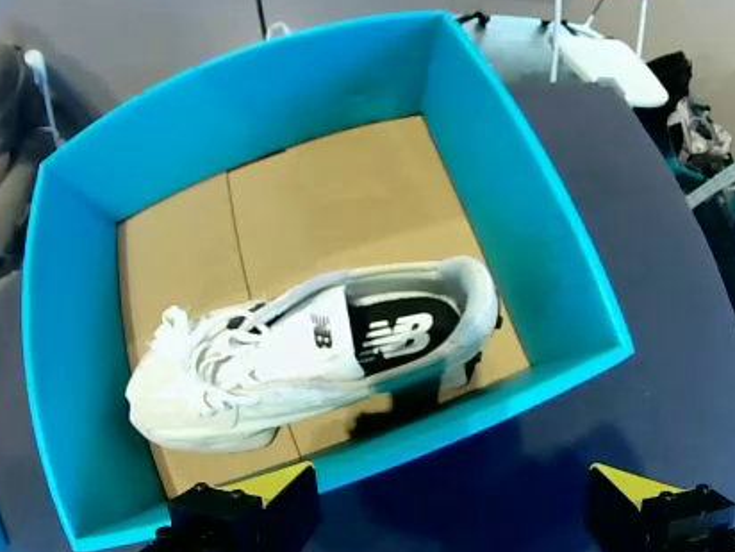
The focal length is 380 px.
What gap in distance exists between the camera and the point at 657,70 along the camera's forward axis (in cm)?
106.4

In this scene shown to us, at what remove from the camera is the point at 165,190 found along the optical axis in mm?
345

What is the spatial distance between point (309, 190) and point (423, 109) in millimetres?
144

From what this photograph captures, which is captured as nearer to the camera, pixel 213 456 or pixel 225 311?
pixel 225 311

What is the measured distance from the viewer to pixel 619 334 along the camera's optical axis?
168 mm

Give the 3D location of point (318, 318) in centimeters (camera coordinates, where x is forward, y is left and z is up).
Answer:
(20.7, 2.7, -2.3)

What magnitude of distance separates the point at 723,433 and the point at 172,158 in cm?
66.1

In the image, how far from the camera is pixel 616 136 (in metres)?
0.390

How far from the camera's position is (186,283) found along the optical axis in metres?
0.328

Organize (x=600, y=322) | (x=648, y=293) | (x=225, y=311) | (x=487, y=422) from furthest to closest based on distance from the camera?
(x=648, y=293) > (x=225, y=311) > (x=600, y=322) > (x=487, y=422)

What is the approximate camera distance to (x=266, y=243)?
0.337 m

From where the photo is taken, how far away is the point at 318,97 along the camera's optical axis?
318 mm

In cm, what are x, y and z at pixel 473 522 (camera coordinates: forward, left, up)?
(25.7, -8.1, -20.6)

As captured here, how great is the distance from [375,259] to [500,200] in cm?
11.8

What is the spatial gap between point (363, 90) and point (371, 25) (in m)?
0.075

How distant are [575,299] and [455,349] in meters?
0.082

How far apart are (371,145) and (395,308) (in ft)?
0.608

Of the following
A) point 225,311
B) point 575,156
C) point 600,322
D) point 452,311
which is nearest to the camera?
point 600,322

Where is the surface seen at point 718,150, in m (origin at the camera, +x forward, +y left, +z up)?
(0.988, -1.375, 0.612)

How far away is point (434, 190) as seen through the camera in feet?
1.149

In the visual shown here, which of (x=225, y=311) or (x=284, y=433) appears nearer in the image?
(x=225, y=311)

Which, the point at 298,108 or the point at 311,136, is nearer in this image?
the point at 298,108

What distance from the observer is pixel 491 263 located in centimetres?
31.6
